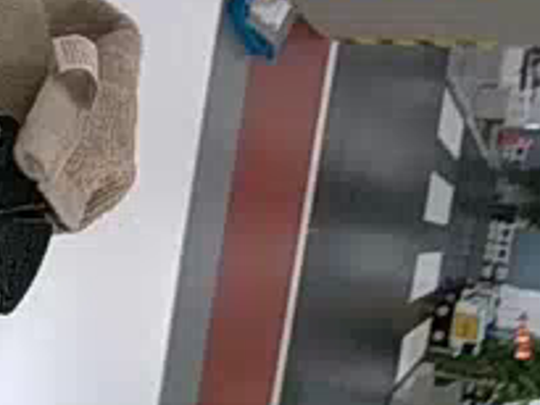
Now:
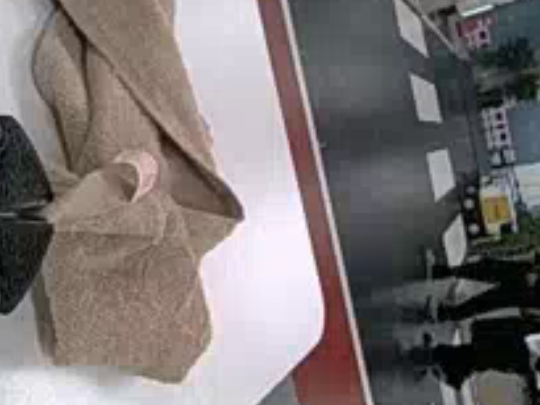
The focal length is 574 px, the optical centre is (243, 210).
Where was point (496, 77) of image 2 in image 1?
[517, 194]
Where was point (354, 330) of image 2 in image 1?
out of view
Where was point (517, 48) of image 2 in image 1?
out of view
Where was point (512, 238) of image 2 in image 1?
[470, 359]
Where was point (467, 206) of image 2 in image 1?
[440, 313]
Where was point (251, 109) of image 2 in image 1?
out of view
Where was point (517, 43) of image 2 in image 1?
out of view
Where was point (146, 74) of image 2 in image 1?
out of view
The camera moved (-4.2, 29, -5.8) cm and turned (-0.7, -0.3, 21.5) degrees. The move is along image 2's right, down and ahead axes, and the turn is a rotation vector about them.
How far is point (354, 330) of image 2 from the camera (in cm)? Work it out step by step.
Same point in image 1: out of view, so can't triangulate
Estimated depth ≈ 319.4 cm
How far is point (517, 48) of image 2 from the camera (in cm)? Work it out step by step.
Same point in image 1: out of view, so can't triangulate
Estimated depth ≈ 1319.7 cm
